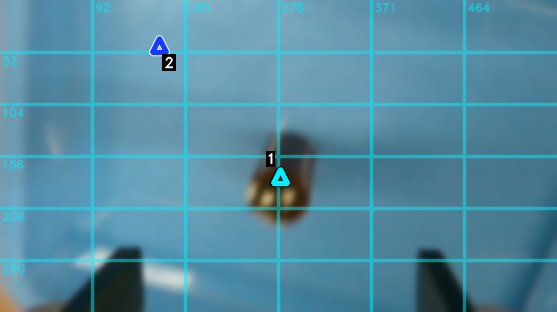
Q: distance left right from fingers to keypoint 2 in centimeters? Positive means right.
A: -6.9
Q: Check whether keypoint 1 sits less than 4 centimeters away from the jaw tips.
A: no
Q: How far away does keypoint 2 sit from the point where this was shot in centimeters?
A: 24.8
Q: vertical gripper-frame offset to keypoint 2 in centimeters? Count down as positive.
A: -8.3
